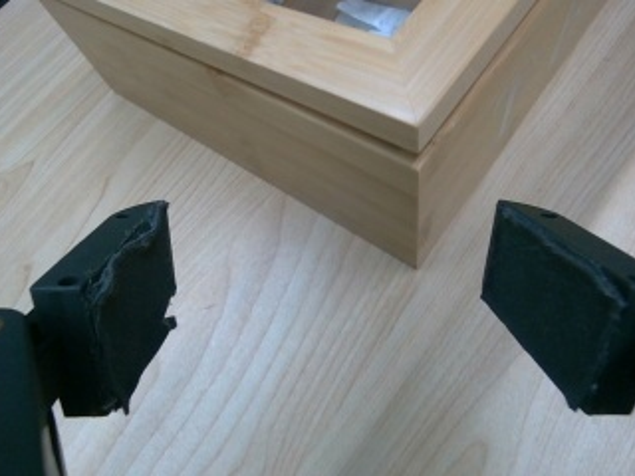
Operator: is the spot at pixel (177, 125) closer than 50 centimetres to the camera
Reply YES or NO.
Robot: YES
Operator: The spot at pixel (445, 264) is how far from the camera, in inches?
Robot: 7.2 inches
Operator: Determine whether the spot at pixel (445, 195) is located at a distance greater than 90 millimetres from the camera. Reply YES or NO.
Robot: YES
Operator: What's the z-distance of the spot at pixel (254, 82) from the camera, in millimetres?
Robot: 140 millimetres
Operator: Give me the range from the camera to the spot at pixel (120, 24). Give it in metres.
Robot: 0.174 metres
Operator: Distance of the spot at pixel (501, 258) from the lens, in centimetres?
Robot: 8.2 centimetres
